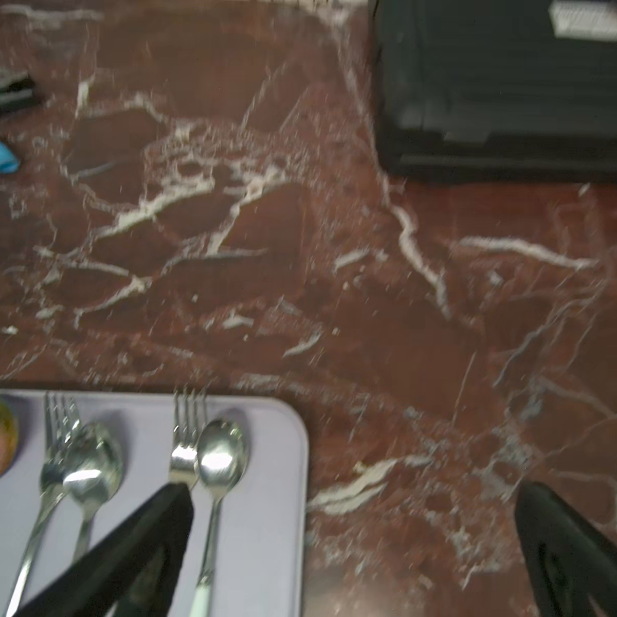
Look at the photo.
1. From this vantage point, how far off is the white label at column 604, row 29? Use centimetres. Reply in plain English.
Maybe 32.8 cm.
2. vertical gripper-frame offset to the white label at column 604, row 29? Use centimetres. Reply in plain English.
Move 15.9 cm up.
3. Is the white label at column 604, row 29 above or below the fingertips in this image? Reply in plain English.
The white label at column 604, row 29 appears above the fingertips in the image.
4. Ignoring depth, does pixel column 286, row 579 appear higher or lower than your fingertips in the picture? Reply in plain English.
In the picture, pixel column 286, row 579 appears lower than the fingertips.
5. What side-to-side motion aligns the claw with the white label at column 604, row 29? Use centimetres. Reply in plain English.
Roughly 23.7 cm right for the white label at column 604, row 29.
